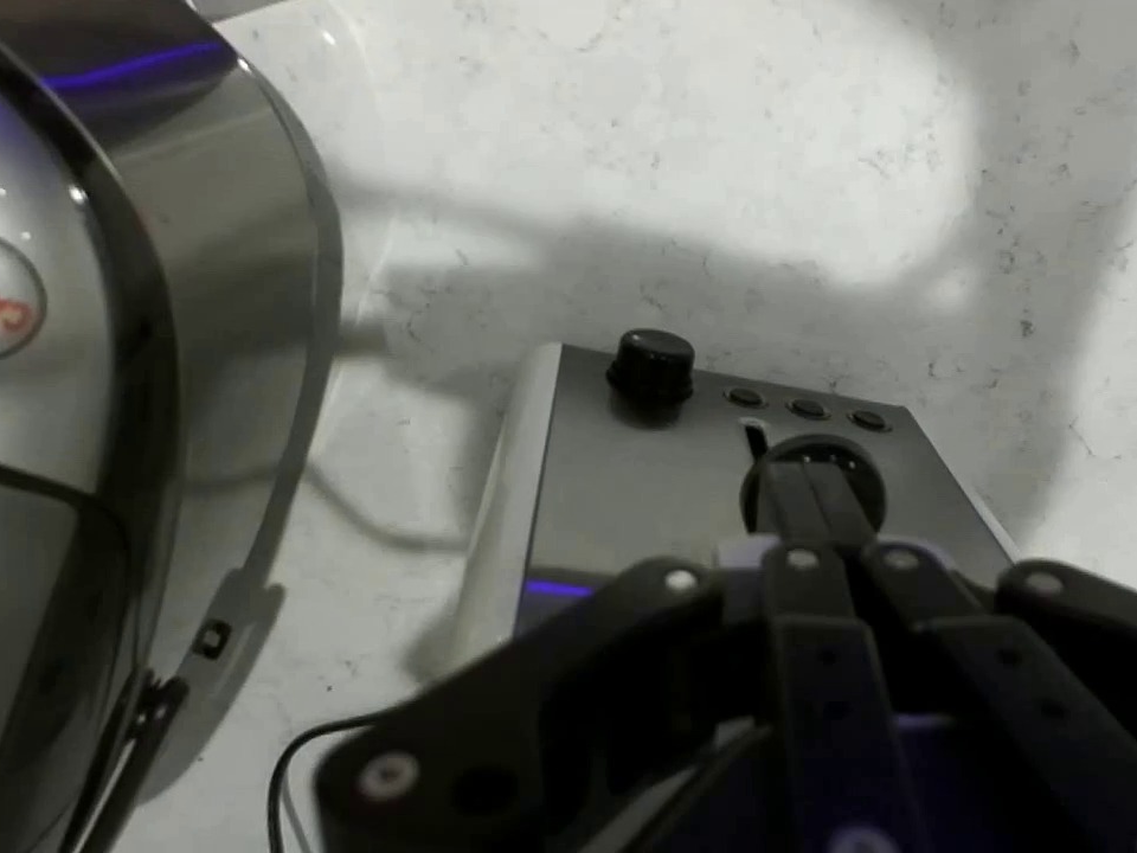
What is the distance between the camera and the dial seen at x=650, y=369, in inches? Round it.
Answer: Roughly 11 in.
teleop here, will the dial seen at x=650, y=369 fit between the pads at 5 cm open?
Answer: Yes.
